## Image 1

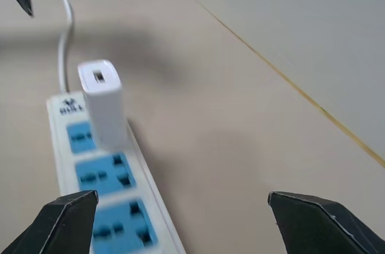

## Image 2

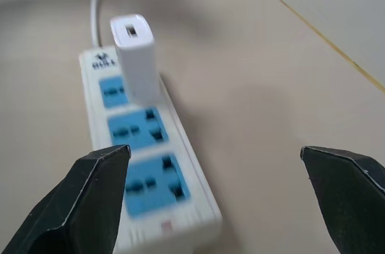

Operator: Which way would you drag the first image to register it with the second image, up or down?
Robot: Up
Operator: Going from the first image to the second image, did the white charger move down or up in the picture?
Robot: Up
